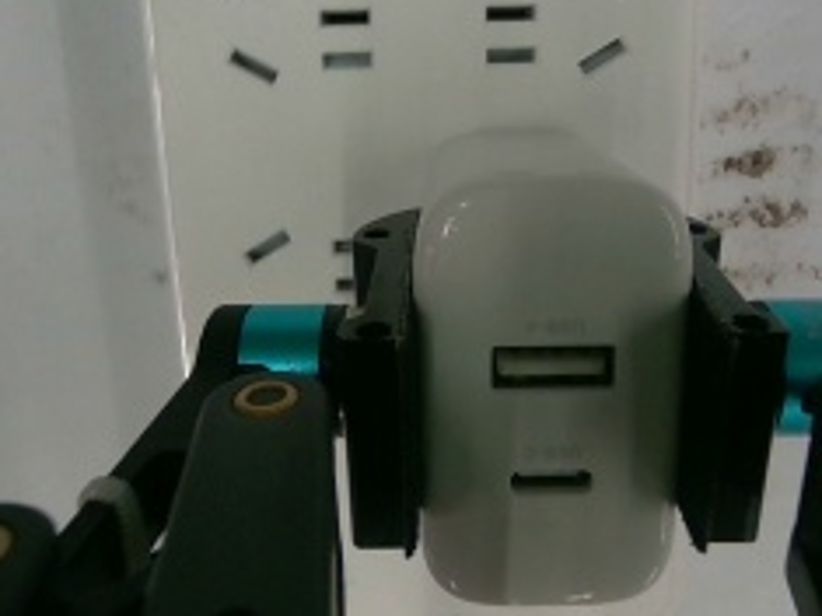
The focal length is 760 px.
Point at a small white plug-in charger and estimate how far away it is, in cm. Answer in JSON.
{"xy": [550, 239], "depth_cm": 8.0}
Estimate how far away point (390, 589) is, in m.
0.115
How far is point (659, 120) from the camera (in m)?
0.121
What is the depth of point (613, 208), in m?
0.079
